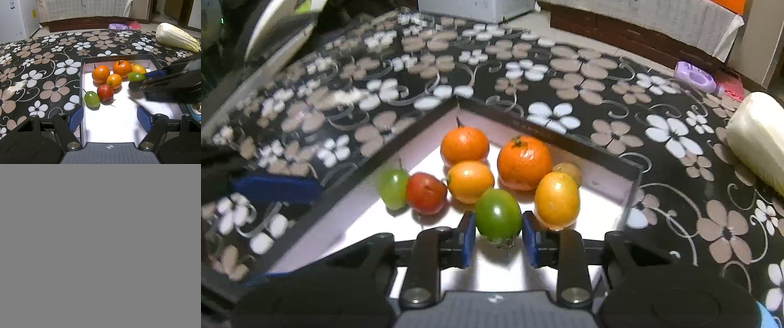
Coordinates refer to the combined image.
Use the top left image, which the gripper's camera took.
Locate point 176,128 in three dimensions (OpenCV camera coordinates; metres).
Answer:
(0.055, 0.035, 0.074)

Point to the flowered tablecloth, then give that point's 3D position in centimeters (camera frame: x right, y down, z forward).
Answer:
(27, 68), at (-21.9, -4.0, 32.6)

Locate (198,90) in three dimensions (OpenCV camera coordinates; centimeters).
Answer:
(9.5, 0.9, 9.3)

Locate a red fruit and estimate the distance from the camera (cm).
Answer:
[105, 92], 22.3 cm

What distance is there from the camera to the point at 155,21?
2177mm

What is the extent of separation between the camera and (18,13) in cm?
118.1

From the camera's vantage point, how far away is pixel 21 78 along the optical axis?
29.2cm

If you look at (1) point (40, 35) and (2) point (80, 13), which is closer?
(2) point (80, 13)

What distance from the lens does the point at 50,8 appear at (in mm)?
1404

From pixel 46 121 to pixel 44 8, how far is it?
88.69 inches

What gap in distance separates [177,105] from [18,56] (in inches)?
19.39

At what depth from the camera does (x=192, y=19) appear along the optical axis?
1917 millimetres

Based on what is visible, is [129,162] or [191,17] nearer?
[129,162]

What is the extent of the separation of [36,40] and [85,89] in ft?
1.181

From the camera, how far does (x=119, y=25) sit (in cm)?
160.7

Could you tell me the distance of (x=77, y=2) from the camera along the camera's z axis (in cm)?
138.6

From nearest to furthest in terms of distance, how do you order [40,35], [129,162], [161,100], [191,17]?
1. [129,162]
2. [161,100]
3. [40,35]
4. [191,17]

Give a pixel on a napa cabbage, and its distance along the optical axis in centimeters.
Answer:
(177,37), 37.3 centimeters

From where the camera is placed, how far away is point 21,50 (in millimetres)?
407

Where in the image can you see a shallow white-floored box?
(84, 78)

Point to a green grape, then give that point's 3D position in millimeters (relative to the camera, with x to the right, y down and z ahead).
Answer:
(91,98), at (-15, 30, 219)

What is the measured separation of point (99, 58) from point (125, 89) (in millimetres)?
91
